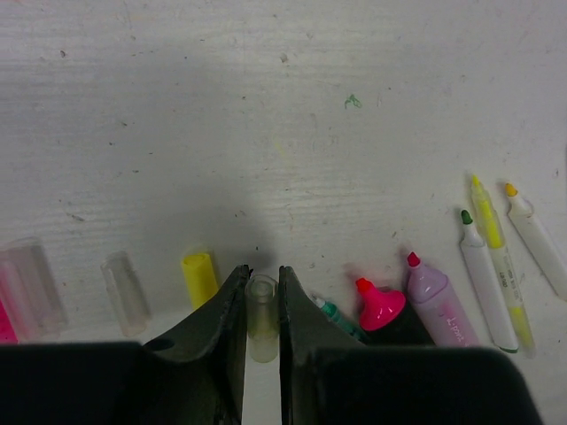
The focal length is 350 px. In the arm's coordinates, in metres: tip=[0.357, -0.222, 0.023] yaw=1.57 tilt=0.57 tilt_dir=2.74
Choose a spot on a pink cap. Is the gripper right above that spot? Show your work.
Pink cap: pixel (383, 305)
Where the gripper would land: (269, 272)
Error right in the picture ≈ 0.056 m
Error up in the picture ≈ -0.024 m
Picture right, in the arm's axes = (cos(yaw), sin(yaw)) = (cos(1.57), sin(1.57)) = (0.001, 1.000)
Picture up, in the arm's axes = (-sin(yaw), cos(yaw)) = (-1.000, 0.001)
Move = error right × picture right + error up × picture up = 0.056 × (0.001, 1.000) + (-0.024) × (-1.000, 0.001) = (0.024, 0.056) m
Goal = tip + move = (0.357, -0.222) + (0.024, 0.056) = (0.381, -0.166) m
Length of the move = √(0.024² + 0.056²) = 0.061 m
Lined up (within 0.02 m)? 0.061 ≥ 0.02, so no
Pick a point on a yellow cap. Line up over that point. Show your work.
Yellow cap: pixel (201, 283)
Where the gripper would land: (269, 272)
Error right in the picture ≈ -0.029 m
Error up in the picture ≈ -0.005 m
Picture right, in the arm's axes = (cos(yaw), sin(yaw)) = (cos(1.57), sin(1.57)) = (0.001, 1.000)
Picture up, in the arm's axes = (-sin(yaw), cos(yaw)) = (-1.000, 0.001)
Move = error right × picture right + error up × picture up = -0.029 × (0.001, 1.000) + (-0.005) × (-1.000, 0.001) = (0.005, -0.029) m
Goal = tip + move = (0.357, -0.222) + (0.005, -0.029) = (0.362, -0.251) m
Length of the move = √(0.005² + (-0.029)²) = 0.029 m
Lined up already (within 0.02 m)? 0.029 ≥ 0.02, so no
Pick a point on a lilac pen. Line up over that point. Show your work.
Lilac pen: pixel (431, 296)
Where the gripper would land: (269, 272)
Error right in the picture ≈ 0.084 m
Error up in the picture ≈ -0.024 m
Picture right, in the arm's axes = (cos(yaw), sin(yaw)) = (cos(1.57), sin(1.57)) = (0.001, 1.000)
Picture up, in the arm's axes = (-sin(yaw), cos(yaw)) = (-1.000, 0.001)
Move = error right × picture right + error up × picture up = 0.084 × (0.001, 1.000) + (-0.024) × (-1.000, 0.001) = (0.024, 0.084) m
Goal = tip + move = (0.357, -0.222) + (0.024, 0.084) = (0.381, -0.138) m
Length of the move = √(0.024² + 0.084²) = 0.087 m
Lined up already (within 0.02 m)? 0.087 ≥ 0.02, so no
